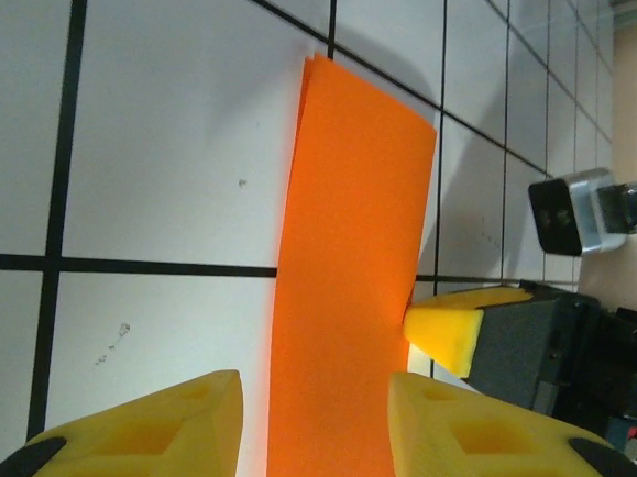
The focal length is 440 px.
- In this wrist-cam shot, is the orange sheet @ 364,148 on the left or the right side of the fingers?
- right
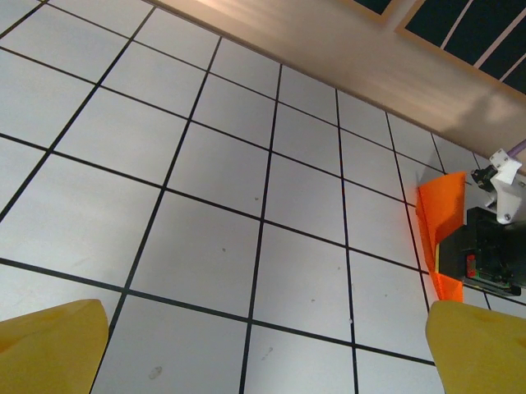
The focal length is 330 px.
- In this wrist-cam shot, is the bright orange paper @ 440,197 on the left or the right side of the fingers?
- right
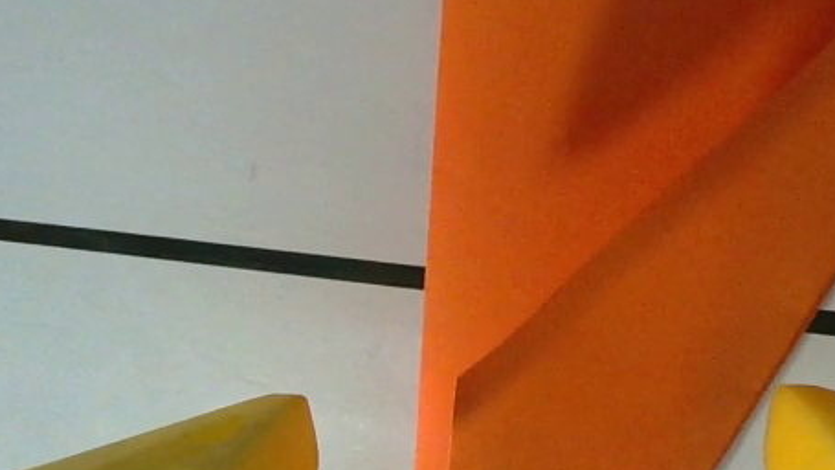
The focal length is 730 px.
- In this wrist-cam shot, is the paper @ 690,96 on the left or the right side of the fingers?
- right
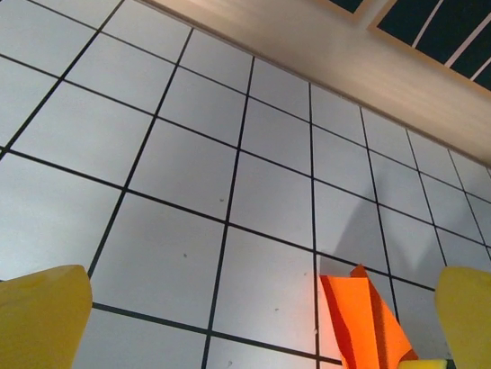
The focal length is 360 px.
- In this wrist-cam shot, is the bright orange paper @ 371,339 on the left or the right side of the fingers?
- right
